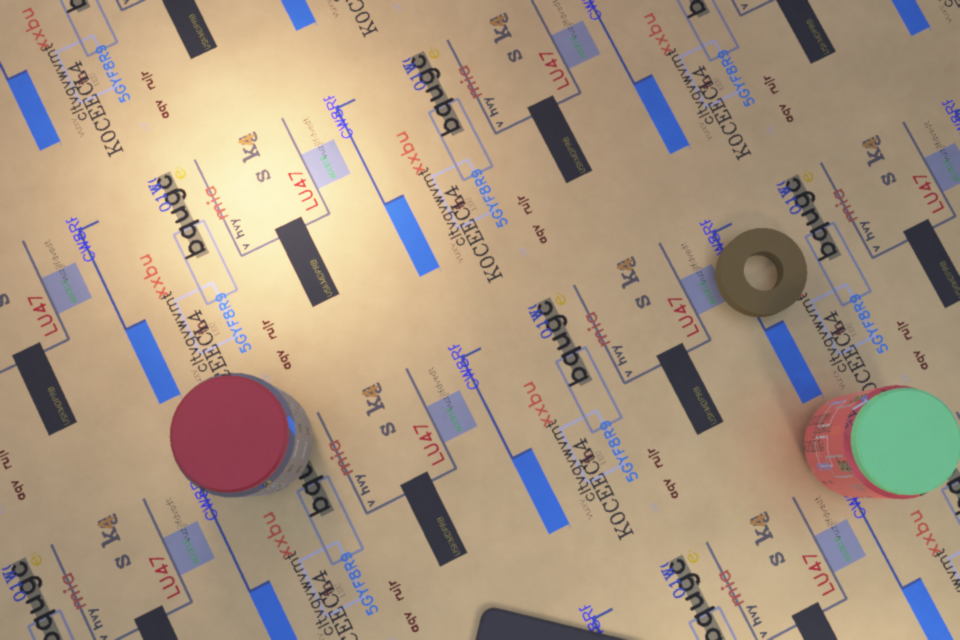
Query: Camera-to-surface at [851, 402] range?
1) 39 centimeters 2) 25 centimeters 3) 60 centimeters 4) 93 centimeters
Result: 4
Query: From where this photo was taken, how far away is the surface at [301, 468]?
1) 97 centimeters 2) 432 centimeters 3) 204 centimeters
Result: 1
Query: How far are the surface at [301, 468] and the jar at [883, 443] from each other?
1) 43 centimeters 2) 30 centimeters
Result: 1
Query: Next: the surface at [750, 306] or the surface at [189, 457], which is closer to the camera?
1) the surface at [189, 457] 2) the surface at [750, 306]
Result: 1
